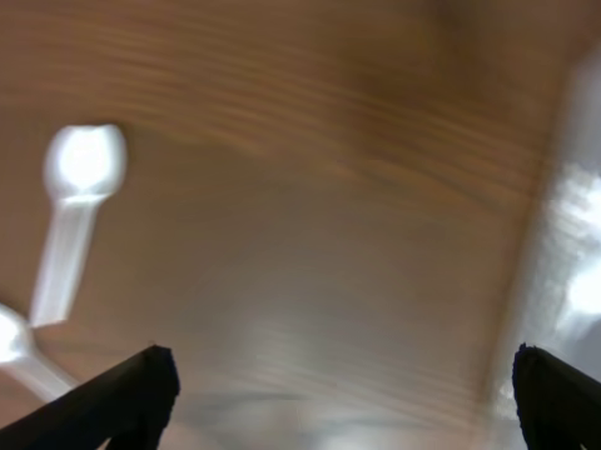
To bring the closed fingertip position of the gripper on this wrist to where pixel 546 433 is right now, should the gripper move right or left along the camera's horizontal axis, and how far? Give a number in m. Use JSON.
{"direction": "right", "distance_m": 0.042}

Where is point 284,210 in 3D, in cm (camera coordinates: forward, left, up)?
(33.7, 1.2, 1.2)

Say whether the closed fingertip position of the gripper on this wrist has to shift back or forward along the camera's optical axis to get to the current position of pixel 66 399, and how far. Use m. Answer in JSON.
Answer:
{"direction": "back", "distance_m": 0.025}

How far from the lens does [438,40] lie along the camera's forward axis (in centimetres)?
32.4

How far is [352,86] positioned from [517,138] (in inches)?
5.56

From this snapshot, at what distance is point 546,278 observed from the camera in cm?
30.8

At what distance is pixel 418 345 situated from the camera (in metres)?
0.32

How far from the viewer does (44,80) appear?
0.37 meters

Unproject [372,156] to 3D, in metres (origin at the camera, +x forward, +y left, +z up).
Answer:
(0.329, -0.059, 0.056)

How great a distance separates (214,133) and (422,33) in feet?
0.63

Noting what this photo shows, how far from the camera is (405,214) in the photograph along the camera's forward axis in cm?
32.5

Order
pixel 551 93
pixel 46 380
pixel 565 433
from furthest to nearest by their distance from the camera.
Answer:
pixel 46 380
pixel 551 93
pixel 565 433

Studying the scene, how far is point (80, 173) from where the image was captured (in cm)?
35.8

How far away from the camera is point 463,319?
0.32 m

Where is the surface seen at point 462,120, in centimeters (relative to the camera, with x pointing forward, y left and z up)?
(32.0, -13.2, 8.5)

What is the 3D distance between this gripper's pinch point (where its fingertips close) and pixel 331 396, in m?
0.26

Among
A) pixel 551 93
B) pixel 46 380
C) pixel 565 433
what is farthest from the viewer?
pixel 46 380

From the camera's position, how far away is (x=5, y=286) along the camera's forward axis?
36.7 centimetres

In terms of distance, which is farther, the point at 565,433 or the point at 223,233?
the point at 223,233

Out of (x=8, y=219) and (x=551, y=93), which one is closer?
(x=551, y=93)

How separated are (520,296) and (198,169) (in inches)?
11.15

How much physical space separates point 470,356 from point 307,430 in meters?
0.15

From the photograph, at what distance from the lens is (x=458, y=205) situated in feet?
1.05

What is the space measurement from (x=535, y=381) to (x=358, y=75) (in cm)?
29.6

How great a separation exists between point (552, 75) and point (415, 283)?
204 mm

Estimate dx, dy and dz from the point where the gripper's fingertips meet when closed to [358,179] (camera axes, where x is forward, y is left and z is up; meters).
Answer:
(0.235, -0.040, 0.071)

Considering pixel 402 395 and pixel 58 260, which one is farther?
pixel 58 260
